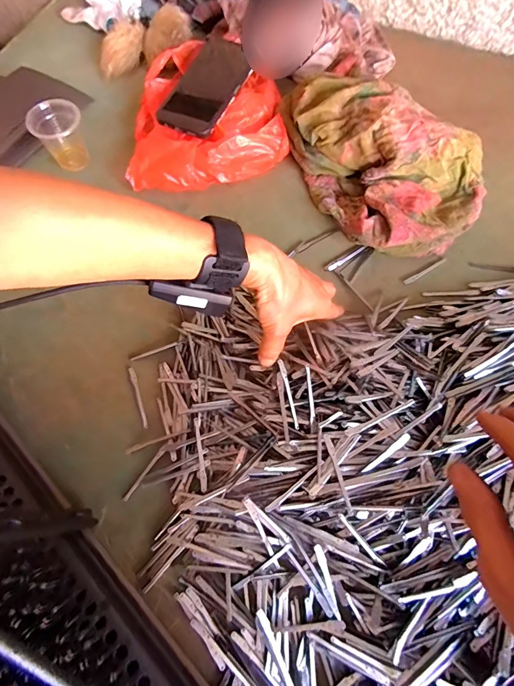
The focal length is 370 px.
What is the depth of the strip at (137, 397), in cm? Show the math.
Edge pixels: (130, 366), (147, 428)
Actual size: about 6.8 cm
Size in pixels = sqrt((147 - 130)^2 + (428 - 366)^2) = 64 px
Depth = focal length * actual size / size in pixels = 370 * 6.8 / 64 = 39.3 cm
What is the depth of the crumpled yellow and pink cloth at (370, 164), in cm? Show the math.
Edge pixels: (290, 151), (482, 151)
Actual size: about 24.6 cm
Size in pixels = 482 - 290 = 192 px
Depth = focal length * actual size / size in pixels = 370 * 24.6 / 192 = 47.4 cm
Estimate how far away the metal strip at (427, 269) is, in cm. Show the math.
Edge pixels: (403, 283), (446, 258)
Actual size: about 6.1 cm
Size in pixels = sqrt((446 - 403)^2 + (283 - 258)^2) = 50 px
Depth = focal length * actual size / size in pixels = 370 * 6.1 / 50 = 45.1 cm
